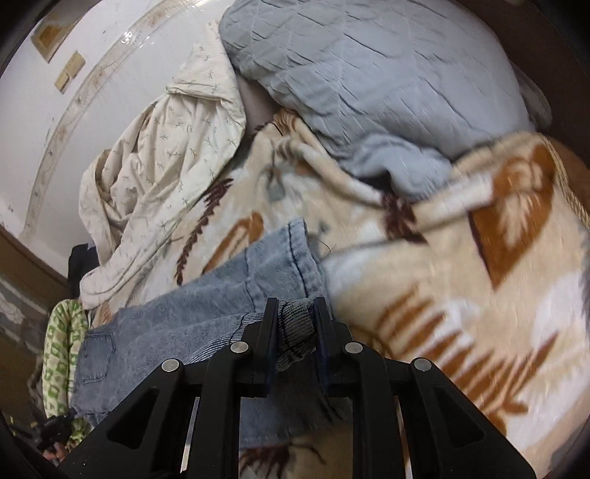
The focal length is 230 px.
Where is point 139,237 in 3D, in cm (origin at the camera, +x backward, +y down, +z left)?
(-47.7, -2.2, 38.7)

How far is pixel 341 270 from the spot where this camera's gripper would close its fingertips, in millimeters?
69

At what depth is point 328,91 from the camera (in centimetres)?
22.7

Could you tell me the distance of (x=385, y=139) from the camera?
20.0cm

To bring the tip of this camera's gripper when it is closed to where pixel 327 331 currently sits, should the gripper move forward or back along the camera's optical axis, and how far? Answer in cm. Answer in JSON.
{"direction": "back", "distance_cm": 4.3}

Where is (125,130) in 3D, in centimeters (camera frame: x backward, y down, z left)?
(-42.2, -30.9, 45.1)

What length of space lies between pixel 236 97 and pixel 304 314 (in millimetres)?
417

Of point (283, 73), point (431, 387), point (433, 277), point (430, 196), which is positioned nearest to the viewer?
point (431, 387)

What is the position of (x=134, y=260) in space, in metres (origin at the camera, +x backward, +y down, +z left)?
(-0.448, 0.036, 0.384)

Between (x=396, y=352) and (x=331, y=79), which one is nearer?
(x=396, y=352)

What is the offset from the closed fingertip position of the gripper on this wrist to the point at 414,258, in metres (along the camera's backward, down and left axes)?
(-0.039, -0.026, -0.099)

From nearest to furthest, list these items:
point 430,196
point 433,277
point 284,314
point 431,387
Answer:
1. point 431,387
2. point 284,314
3. point 433,277
4. point 430,196

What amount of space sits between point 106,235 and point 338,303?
25.68 inches

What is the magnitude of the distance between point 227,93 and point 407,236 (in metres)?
0.401

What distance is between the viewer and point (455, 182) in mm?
164

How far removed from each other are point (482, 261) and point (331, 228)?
0.470ft

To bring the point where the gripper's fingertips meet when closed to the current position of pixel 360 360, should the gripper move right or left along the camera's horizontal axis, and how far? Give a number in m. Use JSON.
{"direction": "right", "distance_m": 0.022}

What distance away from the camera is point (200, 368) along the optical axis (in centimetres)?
6.7

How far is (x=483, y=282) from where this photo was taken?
0.414 ft

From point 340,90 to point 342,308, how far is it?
235mm

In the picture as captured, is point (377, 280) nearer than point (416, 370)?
No

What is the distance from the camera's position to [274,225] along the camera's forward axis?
0.269 metres

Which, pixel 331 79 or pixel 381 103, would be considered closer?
pixel 381 103

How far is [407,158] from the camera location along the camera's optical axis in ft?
0.607

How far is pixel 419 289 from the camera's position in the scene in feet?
0.499

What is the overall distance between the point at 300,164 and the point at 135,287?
42.7cm

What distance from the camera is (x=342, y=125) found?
230mm
